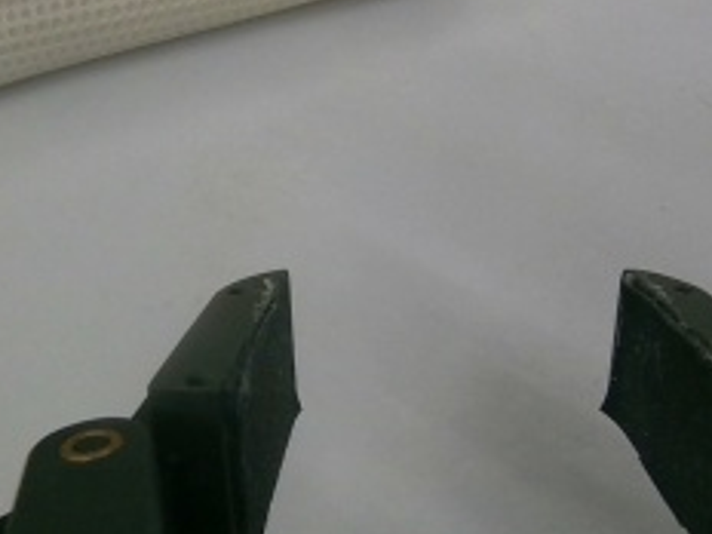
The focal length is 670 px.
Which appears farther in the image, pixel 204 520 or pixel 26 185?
pixel 26 185

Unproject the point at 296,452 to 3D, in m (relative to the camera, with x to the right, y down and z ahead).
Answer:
(-0.012, 0.039, 0.140)

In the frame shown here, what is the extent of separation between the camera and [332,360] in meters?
0.15

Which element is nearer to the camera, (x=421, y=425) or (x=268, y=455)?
(x=268, y=455)

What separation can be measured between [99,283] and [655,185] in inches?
5.48

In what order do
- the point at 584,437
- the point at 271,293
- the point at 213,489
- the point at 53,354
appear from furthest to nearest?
the point at 53,354, the point at 584,437, the point at 271,293, the point at 213,489

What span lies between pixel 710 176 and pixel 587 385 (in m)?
0.06

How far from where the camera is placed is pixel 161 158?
0.19 m

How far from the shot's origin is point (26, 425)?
0.16 meters

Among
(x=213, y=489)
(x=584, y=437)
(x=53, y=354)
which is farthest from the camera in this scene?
(x=53, y=354)

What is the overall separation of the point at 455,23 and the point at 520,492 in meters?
0.14

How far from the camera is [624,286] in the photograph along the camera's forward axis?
0.300 feet

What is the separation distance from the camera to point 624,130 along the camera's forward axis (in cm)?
16.4

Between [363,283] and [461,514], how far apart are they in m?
0.06

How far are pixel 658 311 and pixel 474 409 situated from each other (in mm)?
58

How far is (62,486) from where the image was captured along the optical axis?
64 mm

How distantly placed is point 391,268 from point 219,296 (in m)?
0.07

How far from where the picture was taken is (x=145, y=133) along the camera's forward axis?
0.20 meters

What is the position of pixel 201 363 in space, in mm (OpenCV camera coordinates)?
(-17, 11, 76)

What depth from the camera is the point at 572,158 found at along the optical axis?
16.3 centimetres

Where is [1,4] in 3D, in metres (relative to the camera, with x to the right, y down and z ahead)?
(-0.109, -0.081, 0.220)

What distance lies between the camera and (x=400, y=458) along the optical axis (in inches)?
5.25

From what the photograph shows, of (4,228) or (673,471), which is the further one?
(4,228)
